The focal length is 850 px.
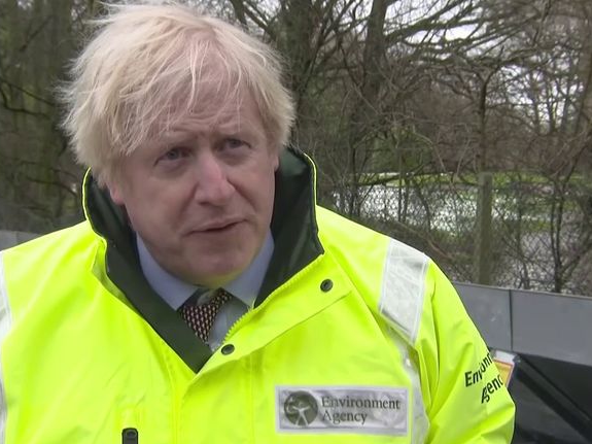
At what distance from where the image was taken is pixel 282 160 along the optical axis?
1.71m

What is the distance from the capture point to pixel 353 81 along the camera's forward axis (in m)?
7.97

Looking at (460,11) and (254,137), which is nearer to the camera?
(254,137)

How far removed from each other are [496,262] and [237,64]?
13.7 feet

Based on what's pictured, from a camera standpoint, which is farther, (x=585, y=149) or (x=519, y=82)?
(x=519, y=82)

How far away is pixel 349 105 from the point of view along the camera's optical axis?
25.6 feet

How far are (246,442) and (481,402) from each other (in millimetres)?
476

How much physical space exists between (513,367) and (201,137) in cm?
278

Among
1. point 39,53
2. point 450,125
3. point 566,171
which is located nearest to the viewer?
point 566,171

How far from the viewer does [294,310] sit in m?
1.53

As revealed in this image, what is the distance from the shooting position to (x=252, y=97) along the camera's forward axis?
4.93ft

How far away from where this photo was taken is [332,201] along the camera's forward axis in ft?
23.3

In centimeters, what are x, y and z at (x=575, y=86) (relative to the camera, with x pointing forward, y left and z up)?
(705, -235, 114)

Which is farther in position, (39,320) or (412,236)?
(412,236)

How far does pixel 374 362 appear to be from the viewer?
59.9 inches

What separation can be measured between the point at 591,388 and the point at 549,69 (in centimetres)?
429

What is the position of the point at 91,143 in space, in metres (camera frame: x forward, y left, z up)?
(1.54, 0.37, 0.14)

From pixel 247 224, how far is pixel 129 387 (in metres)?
0.35

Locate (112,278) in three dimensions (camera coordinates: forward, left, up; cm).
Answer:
(156, 33, -10)

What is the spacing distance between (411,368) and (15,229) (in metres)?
12.7

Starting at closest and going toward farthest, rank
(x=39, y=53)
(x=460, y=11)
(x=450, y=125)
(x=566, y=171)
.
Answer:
(x=566, y=171)
(x=450, y=125)
(x=460, y=11)
(x=39, y=53)

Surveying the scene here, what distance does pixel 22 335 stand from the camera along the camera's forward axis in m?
1.51

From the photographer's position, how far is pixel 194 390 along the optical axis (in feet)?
4.76
